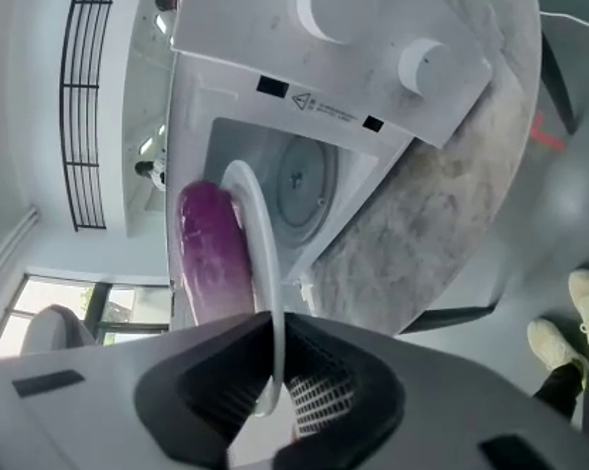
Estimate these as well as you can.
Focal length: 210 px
**Question:** quick q: pixel (244, 19) under 5.2 inches from the cam? Answer yes or no.
**Answer:** yes

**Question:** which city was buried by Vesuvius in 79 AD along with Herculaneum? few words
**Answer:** Pompeii

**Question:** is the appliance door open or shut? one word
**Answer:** Open

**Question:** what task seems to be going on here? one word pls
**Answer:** Microwaving

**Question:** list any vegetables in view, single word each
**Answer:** Eggplant

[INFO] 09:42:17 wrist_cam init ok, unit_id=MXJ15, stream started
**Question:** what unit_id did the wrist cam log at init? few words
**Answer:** MXJ15

